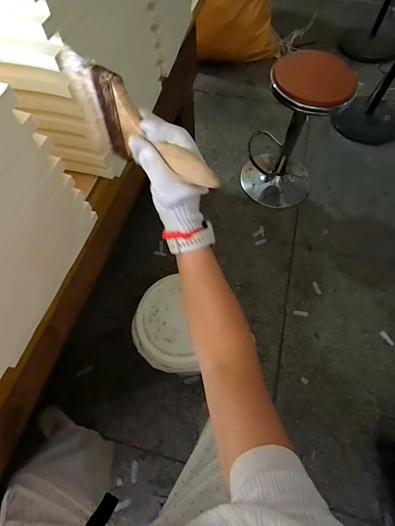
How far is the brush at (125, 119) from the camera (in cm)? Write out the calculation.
Edges: (63, 46), (205, 187)
Physical size across the view: about 22.8 cm
Apparent size = sqrt((205 - 63)^2 + (187 - 46)^2) = 200 px
Focal length: about 280 px
Distance from the camera = focal length * physical size / apparent size = 280 * 22.8 / 200 = 31.9 cm
